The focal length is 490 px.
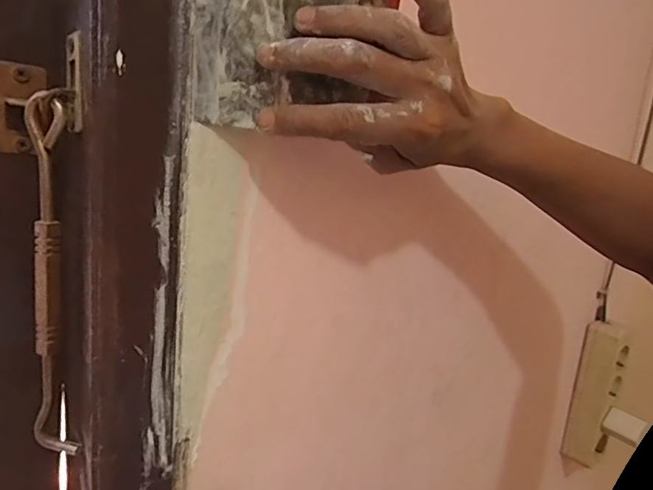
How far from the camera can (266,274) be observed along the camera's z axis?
1.033 feet

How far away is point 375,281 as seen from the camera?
0.382 metres

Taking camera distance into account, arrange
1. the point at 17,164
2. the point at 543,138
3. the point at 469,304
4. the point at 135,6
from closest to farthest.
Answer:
1. the point at 135,6
2. the point at 17,164
3. the point at 543,138
4. the point at 469,304

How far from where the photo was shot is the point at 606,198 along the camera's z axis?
0.341 metres

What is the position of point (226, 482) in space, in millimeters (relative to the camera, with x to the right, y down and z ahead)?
(-68, 161, 332)

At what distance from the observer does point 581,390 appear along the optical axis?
0.675 m

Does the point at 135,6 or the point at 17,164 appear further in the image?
the point at 17,164

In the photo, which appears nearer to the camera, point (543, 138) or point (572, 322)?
point (543, 138)

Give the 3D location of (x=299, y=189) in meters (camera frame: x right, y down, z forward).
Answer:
(-0.017, -0.036, 0.313)

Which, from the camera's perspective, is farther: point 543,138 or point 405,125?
point 543,138

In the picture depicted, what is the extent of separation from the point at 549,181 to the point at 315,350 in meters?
0.204

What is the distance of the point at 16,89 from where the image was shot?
28.0 centimetres

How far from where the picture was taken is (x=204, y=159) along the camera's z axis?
0.892ft

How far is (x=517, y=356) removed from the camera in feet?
1.806

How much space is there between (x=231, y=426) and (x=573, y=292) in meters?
0.551

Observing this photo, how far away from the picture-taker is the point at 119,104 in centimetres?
24.1

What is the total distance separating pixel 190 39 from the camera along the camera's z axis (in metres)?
0.252

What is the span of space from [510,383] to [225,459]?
1.184 ft

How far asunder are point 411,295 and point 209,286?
18.9 cm

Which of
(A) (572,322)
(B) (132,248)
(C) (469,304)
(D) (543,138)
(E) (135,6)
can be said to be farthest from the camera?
(A) (572,322)

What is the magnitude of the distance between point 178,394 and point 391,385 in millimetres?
197

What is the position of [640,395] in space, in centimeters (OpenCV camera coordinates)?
(43.3, 20.8, 66.8)

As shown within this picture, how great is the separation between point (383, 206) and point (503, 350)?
26.7cm
